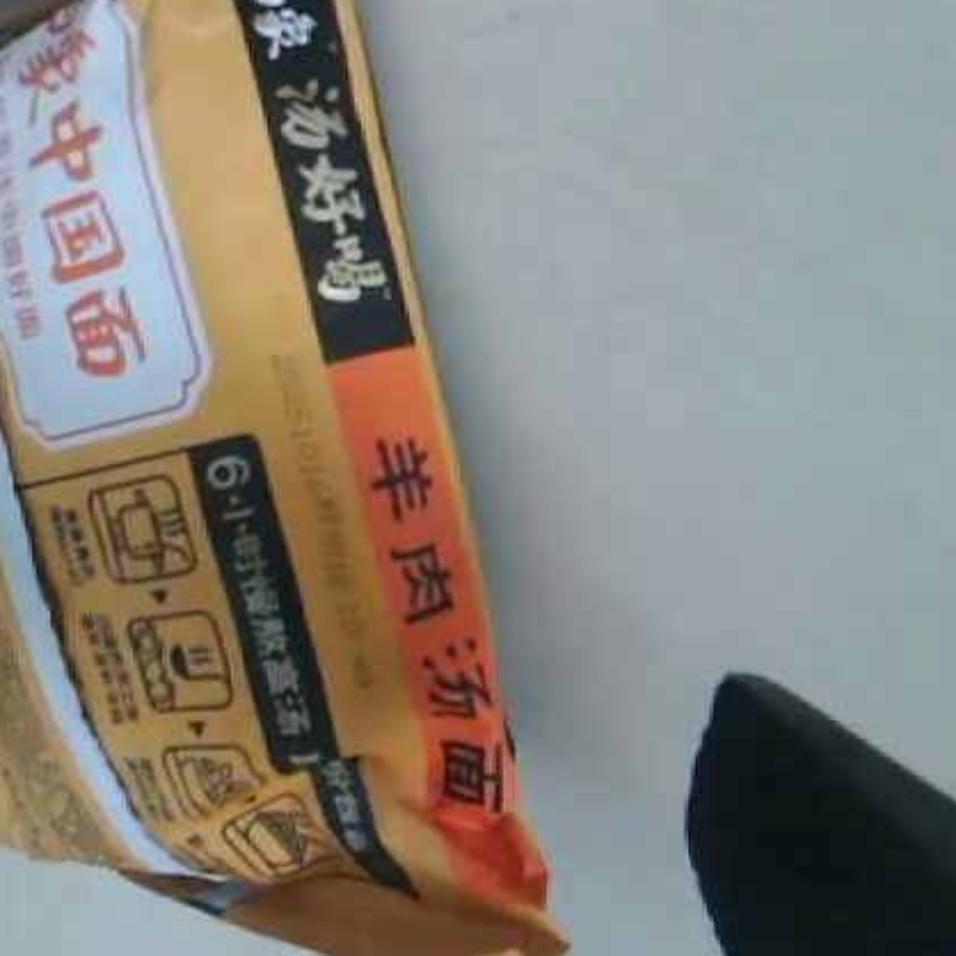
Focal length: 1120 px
Prompt: Figure out the distance from the fingertips to the bag at (126,220).
Response: 8.4 centimeters

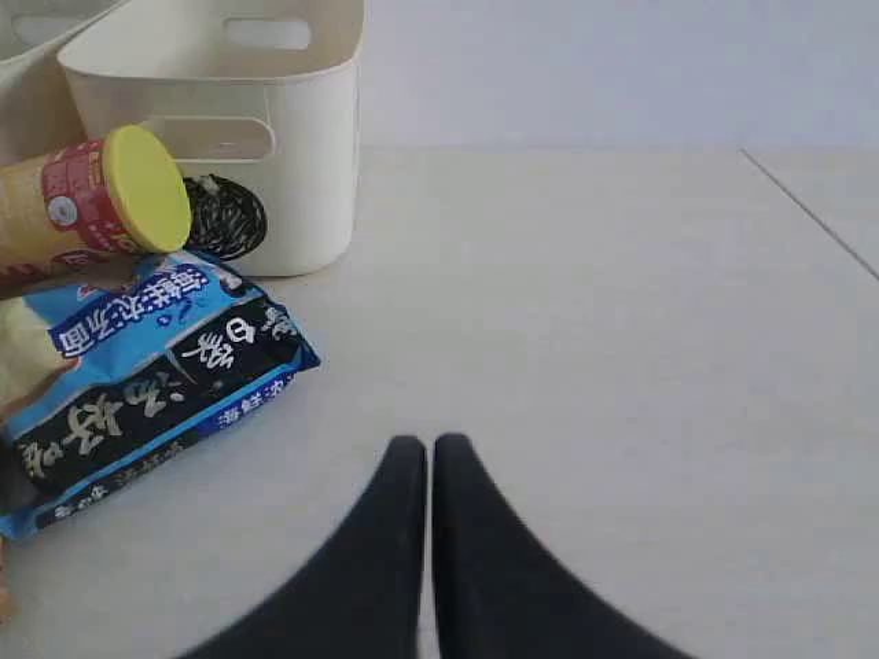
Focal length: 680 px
Prompt: Figure out the distance from the fingertips to the circle-marked bin at (242,83).
Response: 31.9 centimeters

